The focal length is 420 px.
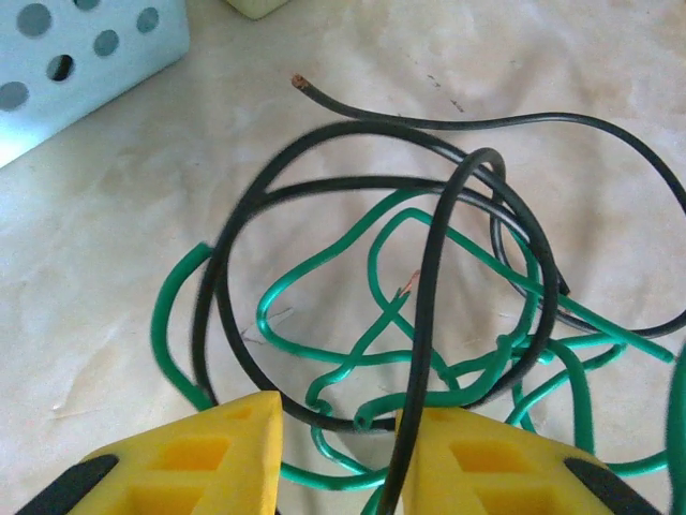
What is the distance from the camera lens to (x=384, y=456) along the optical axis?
114mm

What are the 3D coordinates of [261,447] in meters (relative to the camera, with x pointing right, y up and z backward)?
(-0.013, -0.032, -0.071)

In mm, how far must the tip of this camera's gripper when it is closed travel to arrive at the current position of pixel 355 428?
12

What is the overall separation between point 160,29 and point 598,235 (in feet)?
0.54

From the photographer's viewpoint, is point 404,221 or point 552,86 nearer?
point 404,221

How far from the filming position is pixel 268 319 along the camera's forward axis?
0.404ft

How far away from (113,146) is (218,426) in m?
0.10

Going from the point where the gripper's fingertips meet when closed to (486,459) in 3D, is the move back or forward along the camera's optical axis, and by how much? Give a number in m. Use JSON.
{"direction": "back", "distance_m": 0.022}

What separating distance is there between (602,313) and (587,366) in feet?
0.07

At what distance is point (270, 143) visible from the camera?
0.14 m

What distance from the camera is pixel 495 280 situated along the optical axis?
0.455 ft

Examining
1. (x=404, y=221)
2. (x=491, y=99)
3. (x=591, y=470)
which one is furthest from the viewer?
(x=491, y=99)

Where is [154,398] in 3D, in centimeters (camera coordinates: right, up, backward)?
(-4.8, -3.6, -11.1)

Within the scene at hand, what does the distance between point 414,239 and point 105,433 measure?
10.4cm

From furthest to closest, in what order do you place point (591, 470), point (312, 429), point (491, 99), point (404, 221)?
point (491, 99)
point (404, 221)
point (312, 429)
point (591, 470)

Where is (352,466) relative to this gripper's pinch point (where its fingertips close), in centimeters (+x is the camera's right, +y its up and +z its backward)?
(0.3, -1.9, -1.6)

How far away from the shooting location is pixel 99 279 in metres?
0.12

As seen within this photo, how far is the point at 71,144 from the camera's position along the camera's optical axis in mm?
133

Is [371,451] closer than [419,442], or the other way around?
[419,442]

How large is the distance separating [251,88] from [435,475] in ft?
0.45

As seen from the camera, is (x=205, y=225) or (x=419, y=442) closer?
(x=419, y=442)

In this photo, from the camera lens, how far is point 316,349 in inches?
4.75

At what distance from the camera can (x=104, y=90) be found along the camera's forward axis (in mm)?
132

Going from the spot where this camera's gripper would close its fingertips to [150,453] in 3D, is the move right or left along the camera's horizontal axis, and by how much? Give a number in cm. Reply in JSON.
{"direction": "left", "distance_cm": 3.0}

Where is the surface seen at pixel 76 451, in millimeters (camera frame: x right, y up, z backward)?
(-65, -47, -104)

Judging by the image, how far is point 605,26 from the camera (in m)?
0.20
